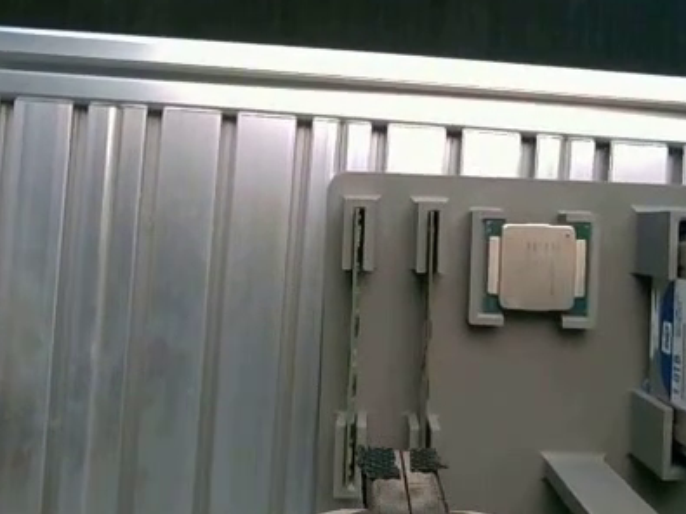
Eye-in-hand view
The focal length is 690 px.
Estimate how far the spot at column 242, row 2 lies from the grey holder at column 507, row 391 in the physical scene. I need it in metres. 1.013
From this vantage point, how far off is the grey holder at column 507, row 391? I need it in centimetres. 35.6
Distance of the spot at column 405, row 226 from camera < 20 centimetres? No.
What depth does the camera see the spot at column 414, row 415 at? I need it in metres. 0.354
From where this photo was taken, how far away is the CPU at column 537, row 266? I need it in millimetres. 339
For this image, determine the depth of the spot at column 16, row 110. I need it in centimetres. 36.3
